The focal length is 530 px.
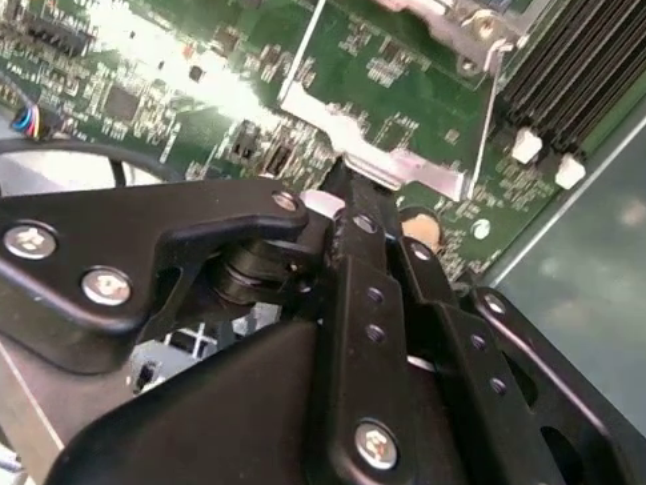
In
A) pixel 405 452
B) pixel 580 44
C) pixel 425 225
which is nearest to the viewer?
pixel 405 452

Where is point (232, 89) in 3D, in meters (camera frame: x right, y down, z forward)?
(-0.032, -0.054, 0.185)

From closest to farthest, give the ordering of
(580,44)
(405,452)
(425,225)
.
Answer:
1. (405,452)
2. (580,44)
3. (425,225)

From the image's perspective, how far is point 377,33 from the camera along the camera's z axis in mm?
175

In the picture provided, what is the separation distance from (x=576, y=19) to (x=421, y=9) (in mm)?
53

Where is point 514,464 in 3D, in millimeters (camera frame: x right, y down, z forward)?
(25, 29, 71)

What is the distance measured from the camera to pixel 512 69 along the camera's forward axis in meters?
0.182

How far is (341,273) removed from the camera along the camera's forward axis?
0.097 meters

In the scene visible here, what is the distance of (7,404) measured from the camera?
0.219ft

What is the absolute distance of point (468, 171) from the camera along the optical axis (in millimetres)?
204

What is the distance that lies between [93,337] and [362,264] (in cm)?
5.3

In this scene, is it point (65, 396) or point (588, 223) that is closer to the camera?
point (65, 396)

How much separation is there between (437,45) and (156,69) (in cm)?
9.7

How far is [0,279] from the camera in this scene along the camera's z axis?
6.4cm

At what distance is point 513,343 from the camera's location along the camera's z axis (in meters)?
0.110

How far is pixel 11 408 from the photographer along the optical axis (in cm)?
6.6

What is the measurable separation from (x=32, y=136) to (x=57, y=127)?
1.8 centimetres

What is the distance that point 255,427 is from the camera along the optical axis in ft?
0.214

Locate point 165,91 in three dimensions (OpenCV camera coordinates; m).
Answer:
(-0.056, -0.054, 0.186)

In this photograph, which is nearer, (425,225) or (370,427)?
(370,427)

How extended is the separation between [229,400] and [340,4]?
14.3cm

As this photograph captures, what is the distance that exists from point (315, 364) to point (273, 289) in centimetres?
4.2

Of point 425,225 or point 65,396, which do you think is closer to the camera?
point 65,396
